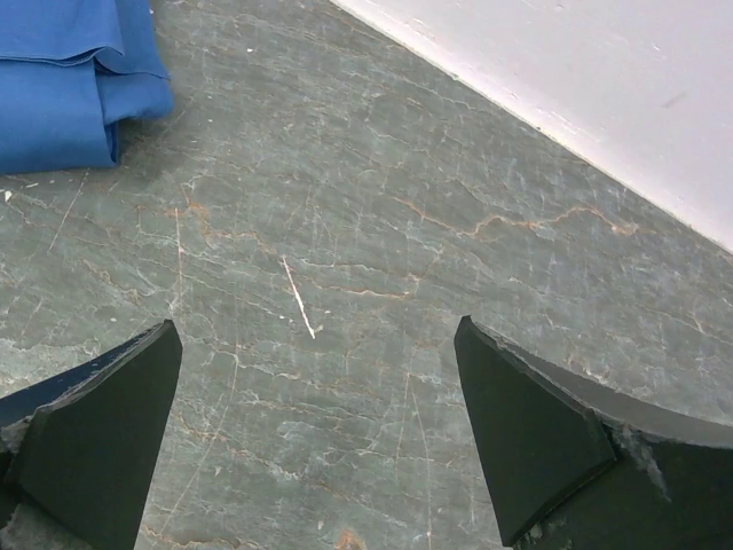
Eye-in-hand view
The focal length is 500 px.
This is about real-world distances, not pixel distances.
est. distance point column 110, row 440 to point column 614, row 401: 3.8 in
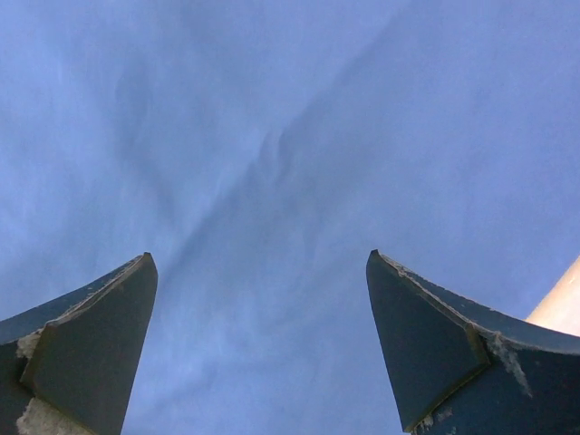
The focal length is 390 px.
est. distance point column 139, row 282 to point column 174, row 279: 4.6 in
